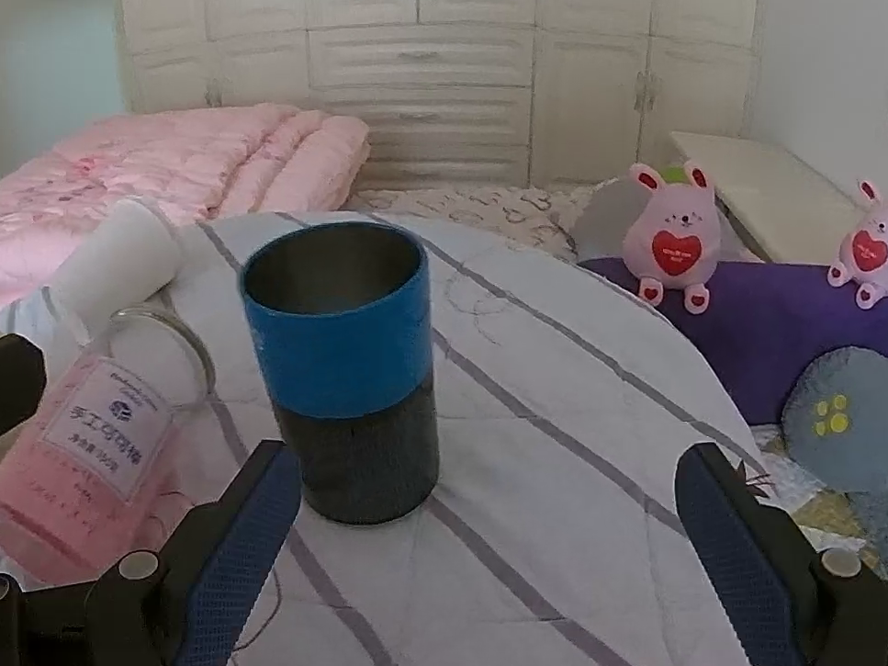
Suppose the left side of the image were blacked out. Would the part of the purple cushion at x=800, y=325 be hidden?
1: no
2: yes
Answer: 1
Imagine arms parked at each side of the frame. Which arm, right or left, would need to stretch less to reach the purple cushion at x=800, y=325?
1: left
2: right
Answer: 2
